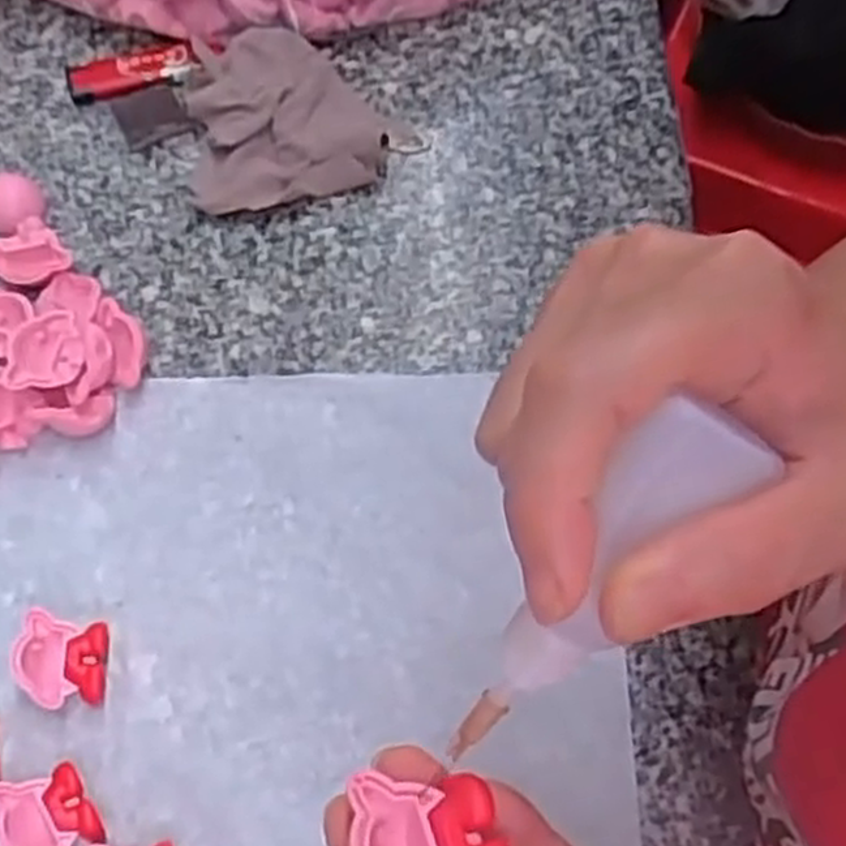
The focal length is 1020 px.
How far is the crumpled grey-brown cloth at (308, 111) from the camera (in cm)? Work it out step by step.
Edges: (197, 125), (401, 126)
Actual size: about 9.6 cm
Apparent size = sqrt((401 - 197)^2 + (126 - 125)^2) = 204 px
Depth = focal length * actual size / apparent size = 1020 * 9.6 / 204 = 48.0 cm
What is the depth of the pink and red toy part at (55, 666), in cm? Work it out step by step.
Edges: (46, 611), (46, 710)
Actual size: about 3.8 cm
Apparent size = 710 - 611 = 99 px
Depth = focal length * actual size / apparent size = 1020 * 3.8 / 99 = 39.2 cm
